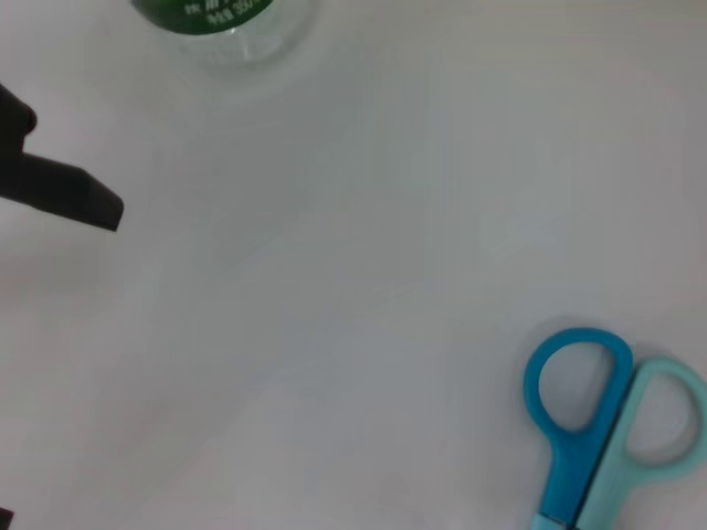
The surface at [607, 199] — depth?
Approximately 200 mm
How far is the surface at [91, 148] from the surface at [7, 327]?
Approximately 67 mm
Check the photo: how much farther is the surface at [7, 327] than the surface at [690, 202]?
Approximately 31 mm
What's the camera depth reading for the surface at [132, 405]?
Approximately 215 mm
